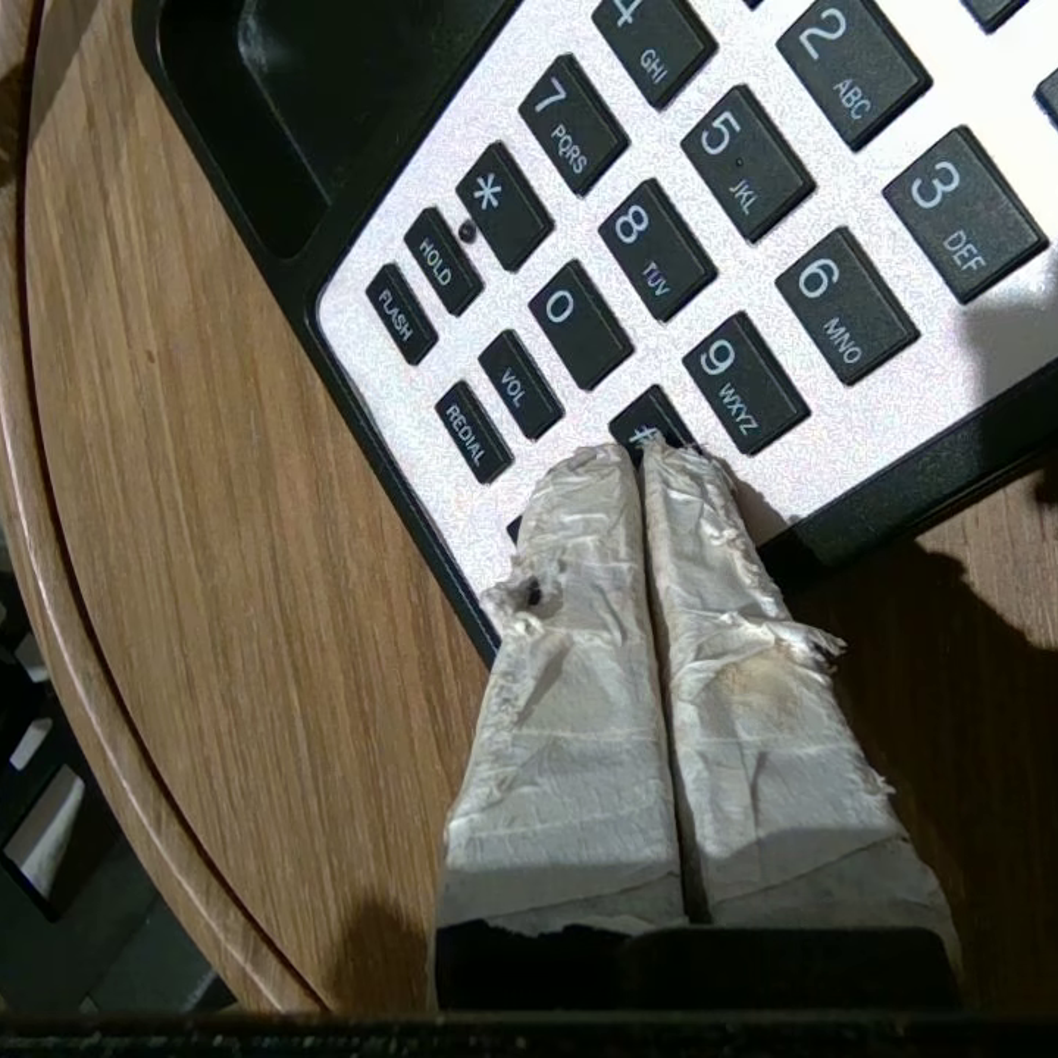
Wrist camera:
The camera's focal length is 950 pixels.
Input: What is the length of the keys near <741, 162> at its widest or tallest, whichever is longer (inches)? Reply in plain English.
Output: Based on the photo, the length of the keys near <741, 162> is estimated at 0.6 inches.
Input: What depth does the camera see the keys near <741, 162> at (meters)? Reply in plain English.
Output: Seen from the camera, the keys near <741, 162> lies at a depth of 0.107 meters.
